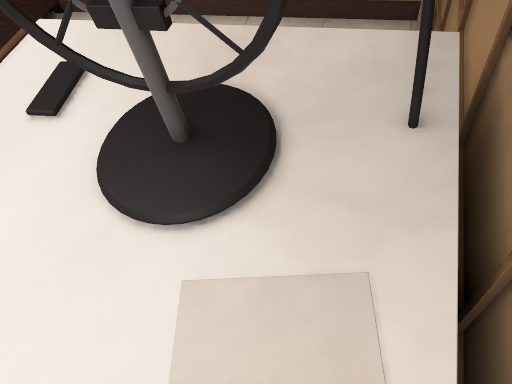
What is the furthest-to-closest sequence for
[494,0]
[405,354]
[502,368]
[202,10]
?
[202,10] → [494,0] → [502,368] → [405,354]

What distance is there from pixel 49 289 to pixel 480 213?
64.8 cm

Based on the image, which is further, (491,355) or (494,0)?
(494,0)

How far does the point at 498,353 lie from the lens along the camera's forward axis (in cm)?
48.5

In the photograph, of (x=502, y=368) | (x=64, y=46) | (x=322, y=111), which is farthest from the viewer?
(x=322, y=111)

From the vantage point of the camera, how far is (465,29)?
3.430ft

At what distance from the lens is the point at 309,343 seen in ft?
1.379

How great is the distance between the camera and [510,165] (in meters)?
0.543

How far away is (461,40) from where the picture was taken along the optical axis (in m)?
1.034

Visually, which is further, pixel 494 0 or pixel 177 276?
pixel 494 0

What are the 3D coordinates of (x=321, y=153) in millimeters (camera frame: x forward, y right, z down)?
(567, 93, -54)

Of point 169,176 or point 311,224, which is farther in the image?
point 169,176

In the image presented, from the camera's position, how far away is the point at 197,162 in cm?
55.2

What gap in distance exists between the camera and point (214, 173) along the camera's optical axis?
54.2 centimetres

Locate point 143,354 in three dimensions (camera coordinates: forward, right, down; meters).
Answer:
(0.441, -0.124, 0.179)

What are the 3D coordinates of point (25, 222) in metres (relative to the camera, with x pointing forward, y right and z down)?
(0.573, -0.329, 0.044)

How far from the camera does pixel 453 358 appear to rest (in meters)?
0.394

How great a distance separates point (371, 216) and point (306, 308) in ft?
0.469

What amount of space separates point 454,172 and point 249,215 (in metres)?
0.270

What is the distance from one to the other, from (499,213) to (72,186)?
2.021 feet

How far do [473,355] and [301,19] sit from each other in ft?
6.759

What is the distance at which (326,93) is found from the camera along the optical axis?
0.636 meters

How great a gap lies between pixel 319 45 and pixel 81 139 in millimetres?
437
